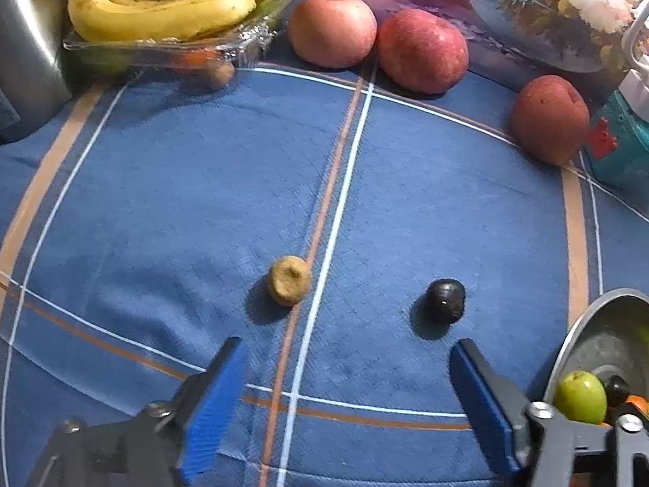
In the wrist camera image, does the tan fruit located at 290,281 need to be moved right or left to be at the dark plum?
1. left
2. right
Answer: 2.
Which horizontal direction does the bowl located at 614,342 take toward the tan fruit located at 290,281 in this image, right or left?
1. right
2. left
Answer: 2.
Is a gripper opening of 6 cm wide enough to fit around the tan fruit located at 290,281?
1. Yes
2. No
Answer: 1.
